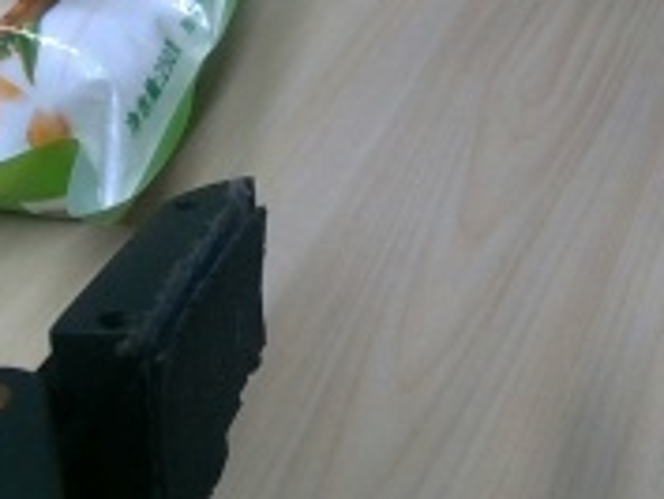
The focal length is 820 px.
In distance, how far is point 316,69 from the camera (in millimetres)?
252

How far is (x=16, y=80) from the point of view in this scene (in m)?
0.20

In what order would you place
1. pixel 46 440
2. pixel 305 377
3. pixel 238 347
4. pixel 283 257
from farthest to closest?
pixel 283 257 → pixel 305 377 → pixel 238 347 → pixel 46 440

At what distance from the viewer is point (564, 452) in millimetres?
171

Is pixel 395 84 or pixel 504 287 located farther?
pixel 395 84

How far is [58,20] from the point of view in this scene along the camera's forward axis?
0.21m

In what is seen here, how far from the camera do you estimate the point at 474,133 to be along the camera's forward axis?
227 millimetres

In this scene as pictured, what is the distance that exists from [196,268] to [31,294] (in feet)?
0.47

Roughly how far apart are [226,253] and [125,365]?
0.02 meters

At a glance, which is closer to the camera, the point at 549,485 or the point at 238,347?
the point at 238,347

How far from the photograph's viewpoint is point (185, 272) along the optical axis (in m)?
0.09

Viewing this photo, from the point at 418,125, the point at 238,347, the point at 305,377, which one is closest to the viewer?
the point at 238,347

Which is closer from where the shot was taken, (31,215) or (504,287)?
(504,287)

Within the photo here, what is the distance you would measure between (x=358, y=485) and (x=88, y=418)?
108mm

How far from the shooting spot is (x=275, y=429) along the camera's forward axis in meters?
0.18

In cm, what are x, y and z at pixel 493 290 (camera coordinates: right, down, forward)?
(3.9, 1.0, 19.6)

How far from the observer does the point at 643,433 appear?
6.68 inches

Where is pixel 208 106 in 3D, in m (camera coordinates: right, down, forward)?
(-0.036, -0.043, 0.249)

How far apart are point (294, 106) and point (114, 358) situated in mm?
178

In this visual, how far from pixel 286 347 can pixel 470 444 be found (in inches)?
1.93

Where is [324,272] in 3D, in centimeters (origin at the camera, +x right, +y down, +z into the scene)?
(-0.1, 0.5, 20.7)

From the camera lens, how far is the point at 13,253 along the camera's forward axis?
0.739ft

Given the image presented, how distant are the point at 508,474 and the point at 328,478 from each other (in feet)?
0.12
